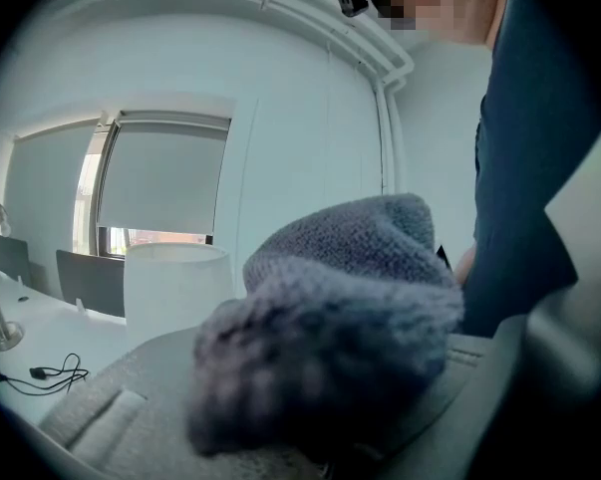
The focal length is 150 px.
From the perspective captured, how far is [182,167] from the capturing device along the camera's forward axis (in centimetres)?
64.4

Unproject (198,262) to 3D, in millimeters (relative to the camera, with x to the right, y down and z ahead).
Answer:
(-86, 19, 113)

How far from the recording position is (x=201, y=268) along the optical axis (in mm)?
115

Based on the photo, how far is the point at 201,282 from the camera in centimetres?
11.4

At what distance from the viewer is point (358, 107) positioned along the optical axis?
0.950m

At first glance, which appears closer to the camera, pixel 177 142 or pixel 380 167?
pixel 177 142

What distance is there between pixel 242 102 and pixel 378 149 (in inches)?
42.90

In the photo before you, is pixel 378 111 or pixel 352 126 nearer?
pixel 352 126

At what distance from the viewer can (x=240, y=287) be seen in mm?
649

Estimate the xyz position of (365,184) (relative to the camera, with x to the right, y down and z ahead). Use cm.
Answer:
(47.2, -40.2, 100.2)

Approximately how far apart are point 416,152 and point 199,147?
1.686m

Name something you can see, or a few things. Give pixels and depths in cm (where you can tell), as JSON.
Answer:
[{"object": "shade", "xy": [174, 286], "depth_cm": 10.0}, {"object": "cloth", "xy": [334, 330]}]

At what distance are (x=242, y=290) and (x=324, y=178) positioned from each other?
737 mm

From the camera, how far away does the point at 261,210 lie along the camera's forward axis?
0.673 m

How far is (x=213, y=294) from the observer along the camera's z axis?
0.403 ft

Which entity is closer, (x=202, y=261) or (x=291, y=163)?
(x=202, y=261)

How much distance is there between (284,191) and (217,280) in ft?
2.141

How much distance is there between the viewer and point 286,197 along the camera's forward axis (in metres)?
0.727
